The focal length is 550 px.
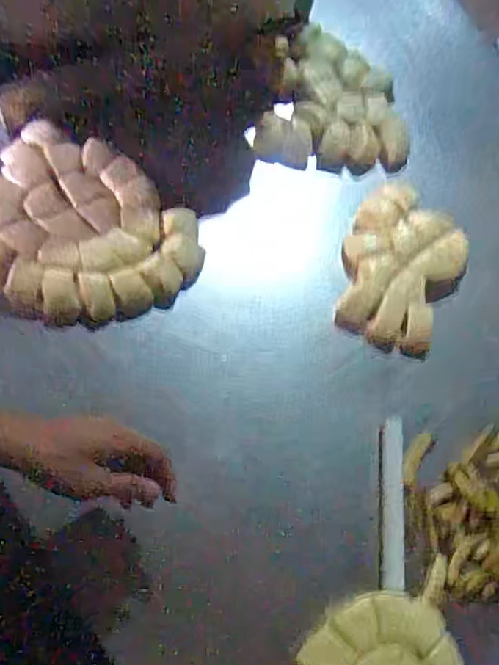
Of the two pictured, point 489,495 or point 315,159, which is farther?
point 315,159

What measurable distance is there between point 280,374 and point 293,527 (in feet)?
0.56

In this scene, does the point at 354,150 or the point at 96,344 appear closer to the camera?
the point at 96,344

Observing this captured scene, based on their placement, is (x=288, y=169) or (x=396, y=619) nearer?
(x=396, y=619)

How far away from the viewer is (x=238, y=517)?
0.56 m

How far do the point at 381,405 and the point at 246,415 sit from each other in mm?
159

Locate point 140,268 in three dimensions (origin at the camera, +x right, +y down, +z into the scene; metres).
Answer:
(-0.121, -0.065, 0.624)

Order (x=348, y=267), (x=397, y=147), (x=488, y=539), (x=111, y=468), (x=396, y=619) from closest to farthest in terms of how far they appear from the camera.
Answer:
(x=111, y=468) < (x=396, y=619) < (x=488, y=539) < (x=348, y=267) < (x=397, y=147)

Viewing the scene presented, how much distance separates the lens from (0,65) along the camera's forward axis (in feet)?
2.15

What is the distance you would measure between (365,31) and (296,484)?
62.8cm

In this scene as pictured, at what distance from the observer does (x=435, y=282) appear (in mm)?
685

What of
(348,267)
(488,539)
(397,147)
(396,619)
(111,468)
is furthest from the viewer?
(397,147)

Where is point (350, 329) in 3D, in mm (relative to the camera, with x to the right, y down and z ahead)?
(118, 2, 659)

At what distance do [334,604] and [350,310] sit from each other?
33.3 cm

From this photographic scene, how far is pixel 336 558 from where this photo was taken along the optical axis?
1.773ft

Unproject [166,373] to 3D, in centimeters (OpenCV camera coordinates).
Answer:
(-9.3, 5.1, 61.2)

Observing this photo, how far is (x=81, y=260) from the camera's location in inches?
23.70

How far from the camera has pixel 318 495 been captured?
1.912ft

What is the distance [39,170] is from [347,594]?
568 millimetres

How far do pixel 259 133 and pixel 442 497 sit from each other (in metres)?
0.49

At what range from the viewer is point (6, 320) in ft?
1.98

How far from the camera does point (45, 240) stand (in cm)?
60.7

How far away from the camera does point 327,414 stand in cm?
62.4
